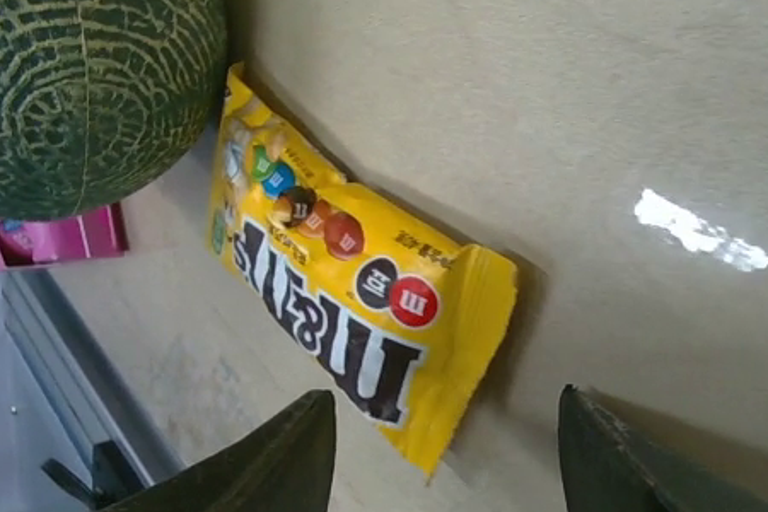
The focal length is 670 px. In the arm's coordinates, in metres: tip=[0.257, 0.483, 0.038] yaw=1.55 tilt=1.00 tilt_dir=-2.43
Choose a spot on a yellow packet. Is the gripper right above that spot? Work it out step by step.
Yellow packet: pixel (400, 311)
Going straight down, the gripper lands at: (507, 384)
Error right in the image ≈ -0.016 m
Error up in the image ≈ 0.018 m
Image right, in the arm's axes = (cos(yaw), sin(yaw)) = (cos(1.55), sin(1.55)) = (0.021, 1.000)
Image up, in the arm's axes = (-sin(yaw), cos(yaw)) = (-1.000, 0.021)
Move = error right · image right + error up · image up = -0.016 · (0.021, 1.000) + 0.018 · (-1.000, 0.021) = (-0.018, -0.016) m
Goal = tip + move = (0.257, 0.483) + (-0.018, -0.016) = (0.239, 0.467) m
Distance to move = √((-0.018)² + (-0.016)²) = 0.024 m
Lined up (within 0.02 m)? 0.024 ≥ 0.02, so no
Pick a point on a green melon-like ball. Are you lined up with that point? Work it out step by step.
Green melon-like ball: pixel (58, 26)
Going straight down, the gripper lands at: (507, 384)
Error right in the image ≈ -0.079 m
Error up in the image ≈ 0.083 m
Image right, in the arm's axes = (cos(yaw), sin(yaw)) = (cos(1.55), sin(1.55)) = (0.021, 1.000)
Image up, in the arm's axes = (-sin(yaw), cos(yaw)) = (-1.000, 0.021)
Move = error right · image right + error up · image up = -0.079 · (0.021, 1.000) + 0.083 · (-1.000, 0.021) = (-0.085, -0.077) m
Goal = tip + move = (0.257, 0.483) + (-0.085, -0.077) = (0.172, 0.406) m
Distance to move = √((-0.085)² + (-0.077)²) = 0.115 m
Lined up (within 0.02 m)? 0.115 ≥ 0.02, so no
